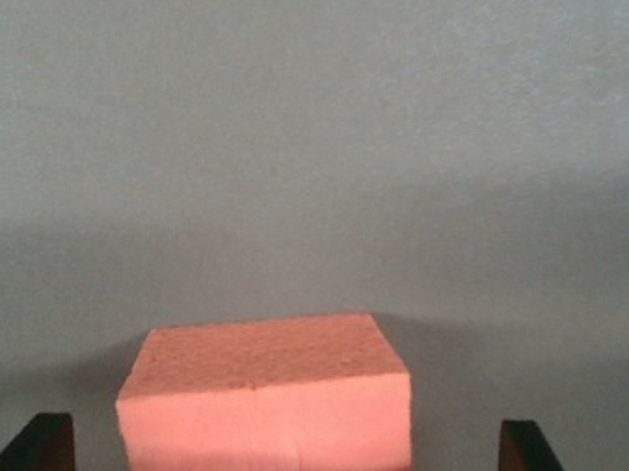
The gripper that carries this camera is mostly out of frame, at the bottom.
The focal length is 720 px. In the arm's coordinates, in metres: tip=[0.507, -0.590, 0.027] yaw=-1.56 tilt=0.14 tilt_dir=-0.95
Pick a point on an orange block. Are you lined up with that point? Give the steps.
Orange block: pixel (272, 470)
Spot straight below the gripper: (288, 461)
Error right in the picture ≈ -0.004 m
Error up in the picture ≈ 0.007 m
Picture right, in the arm's axes = (cos(yaw), sin(yaw)) = (cos(-1.56), sin(-1.56)) = (0.011, -1.000)
Picture up, in the arm's axes = (-sin(yaw), cos(yaw)) = (1.000, 0.011)
Move = error right × picture right + error up × picture up = -0.004 × (0.011, -1.000) + 0.007 × (1.000, 0.011) = (0.007, 0.004) m
Goal = tip + move = (0.507, -0.590) + (0.007, 0.004) = (0.514, -0.586) m
Length of the move = √(0.007² + 0.004²) = 0.008 m
Lined up (within 0.02 m)? 0.008 < 0.02, so yes
